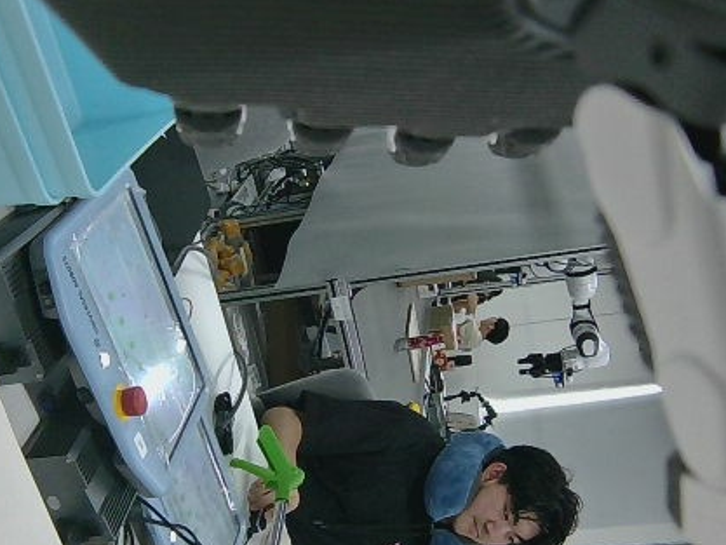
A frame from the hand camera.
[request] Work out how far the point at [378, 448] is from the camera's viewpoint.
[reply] 178 centimeters.
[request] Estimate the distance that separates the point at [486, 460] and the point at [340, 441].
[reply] 33 centimeters.
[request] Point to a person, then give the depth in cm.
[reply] [392, 493], 177 centimeters
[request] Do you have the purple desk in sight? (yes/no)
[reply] No.
